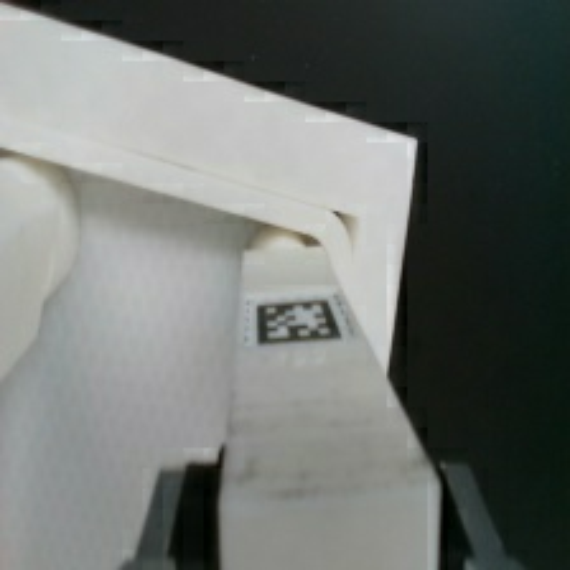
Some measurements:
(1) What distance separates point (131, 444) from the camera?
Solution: 18.7 centimetres
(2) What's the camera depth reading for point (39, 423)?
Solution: 18.1 centimetres
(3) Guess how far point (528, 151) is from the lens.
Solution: 19.4 centimetres
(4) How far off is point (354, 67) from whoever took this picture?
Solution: 17.9 centimetres
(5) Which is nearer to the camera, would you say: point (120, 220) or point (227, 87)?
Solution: Point (227, 87)
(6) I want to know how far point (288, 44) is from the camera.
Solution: 17.4 centimetres
